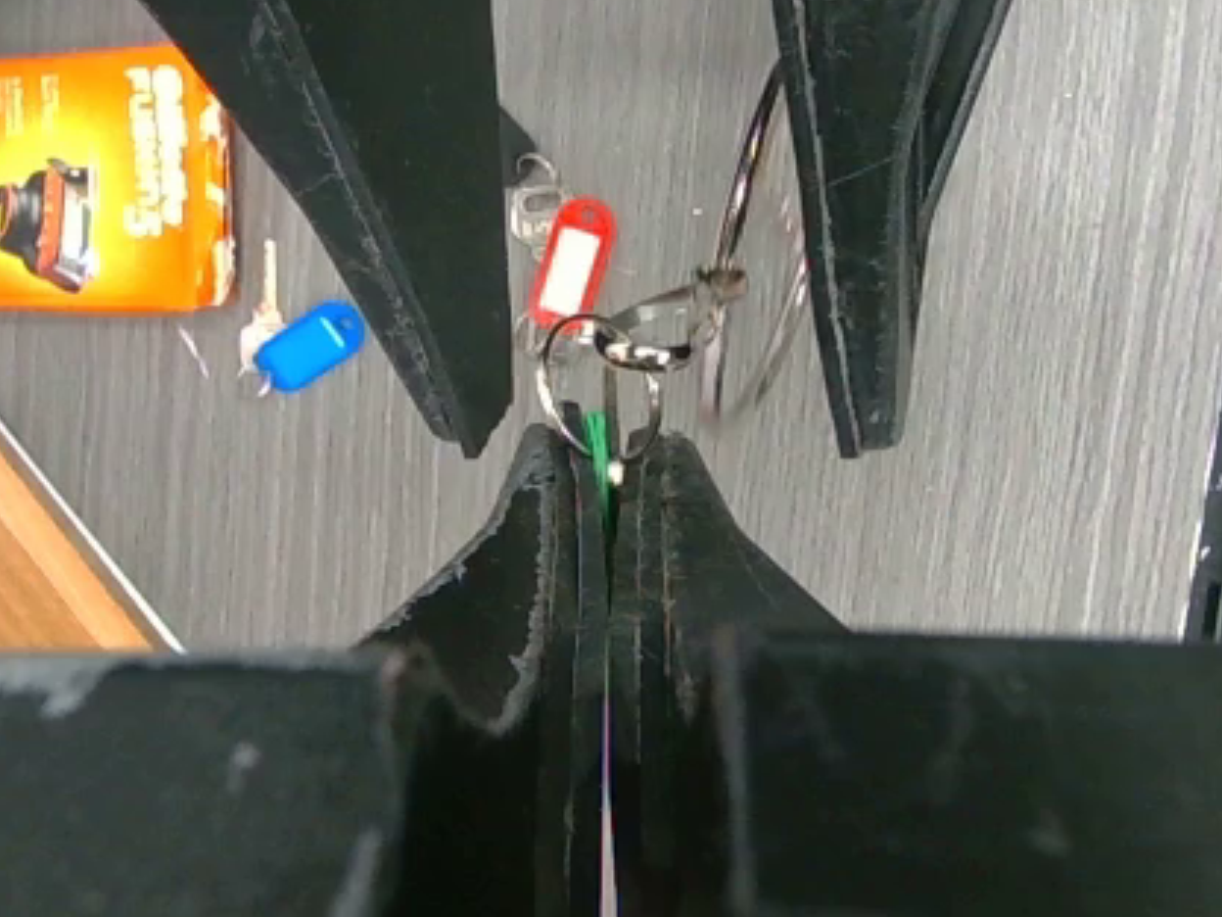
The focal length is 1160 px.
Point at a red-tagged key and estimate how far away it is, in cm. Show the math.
Pixel: (577, 254)
Opposite edges: (554, 325), (593, 202)
Span in the image = sqrt((593 - 554)**2 + (325 - 202)**2) = 129 px
Real span ~ 4.5 cm
Distance from the camera = focal length * real span / span in the image = 1160 * 4.5 / 129 = 40.5 cm
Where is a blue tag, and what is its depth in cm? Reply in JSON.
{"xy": [330, 333], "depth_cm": 43.3}
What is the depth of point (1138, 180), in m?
0.354
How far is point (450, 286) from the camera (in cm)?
14.5
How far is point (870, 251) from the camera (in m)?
0.116
